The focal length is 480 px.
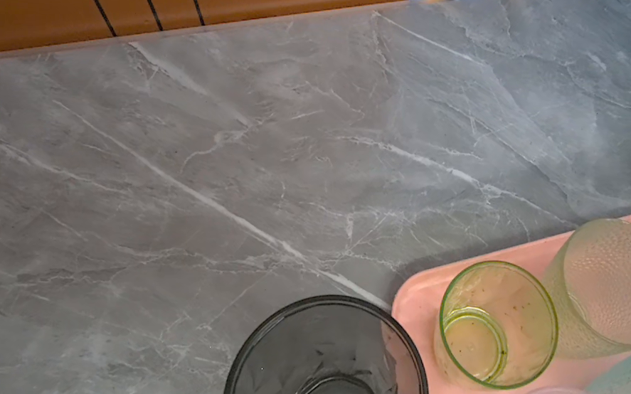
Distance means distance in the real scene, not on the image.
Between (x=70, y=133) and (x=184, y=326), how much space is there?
0.17 meters

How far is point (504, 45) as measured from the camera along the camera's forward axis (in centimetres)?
46.1

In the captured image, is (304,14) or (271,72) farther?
(304,14)

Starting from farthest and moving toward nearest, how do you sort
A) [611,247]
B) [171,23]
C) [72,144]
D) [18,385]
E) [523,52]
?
[171,23]
[523,52]
[72,144]
[18,385]
[611,247]

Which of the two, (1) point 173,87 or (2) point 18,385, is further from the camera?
(1) point 173,87

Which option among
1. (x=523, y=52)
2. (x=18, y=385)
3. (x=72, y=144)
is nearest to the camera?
(x=18, y=385)

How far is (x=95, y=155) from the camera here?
1.381 ft

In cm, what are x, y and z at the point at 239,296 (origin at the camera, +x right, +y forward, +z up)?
(-5.0, 36.4, -6.8)

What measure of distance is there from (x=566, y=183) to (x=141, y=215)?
0.34 meters

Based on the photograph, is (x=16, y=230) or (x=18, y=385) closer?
(x=18, y=385)

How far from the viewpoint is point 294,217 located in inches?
15.34

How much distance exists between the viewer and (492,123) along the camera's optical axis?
0.42m

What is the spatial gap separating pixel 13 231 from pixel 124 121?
0.10m

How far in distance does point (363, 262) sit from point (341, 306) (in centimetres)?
15.2

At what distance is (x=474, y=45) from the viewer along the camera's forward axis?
0.46m

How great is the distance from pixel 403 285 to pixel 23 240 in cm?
26.1

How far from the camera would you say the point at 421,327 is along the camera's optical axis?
1.111 feet

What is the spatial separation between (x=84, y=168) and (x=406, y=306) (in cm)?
25.6

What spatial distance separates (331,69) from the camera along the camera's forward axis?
452 mm

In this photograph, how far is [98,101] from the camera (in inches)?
17.43

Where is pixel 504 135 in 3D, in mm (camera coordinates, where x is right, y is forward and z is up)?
(171, 415, 54)

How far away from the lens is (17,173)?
417 millimetres

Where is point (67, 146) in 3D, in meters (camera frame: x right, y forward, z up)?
(-0.174, 0.425, 0.031)
